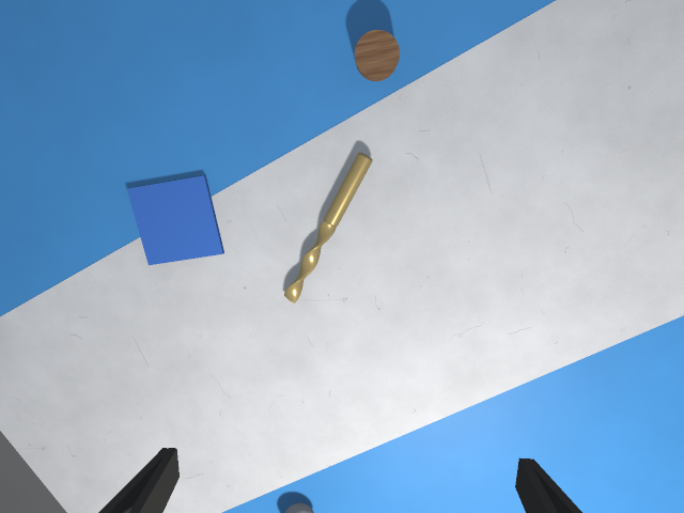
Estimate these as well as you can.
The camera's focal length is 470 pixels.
- In a straight line, how far is the cylinder from the fingertips, in mm? Number only.
= 266
- Does the TCP fall short of the tile after 500mm along its heading? True or false?
= false
- is the tile on the gripper's right side
True or false?
= false
- Is the gripper to the left of the drill bit in the image? True or false?
= false
- What translation of the gripper, in its own frame, lands the fingertips on the surface at <162, 2>, in mm? Number only. Use signs: + is right and up and forward.
= (-129, 152, 265)
- From fingertips to the surface at <595, 269>, what's the distance, in mm? Number only.
= 316
- What left-right shift would put the TCP in line with the surface at <283, 447>, in mm? Number only. Use signs: + is right.
= -58
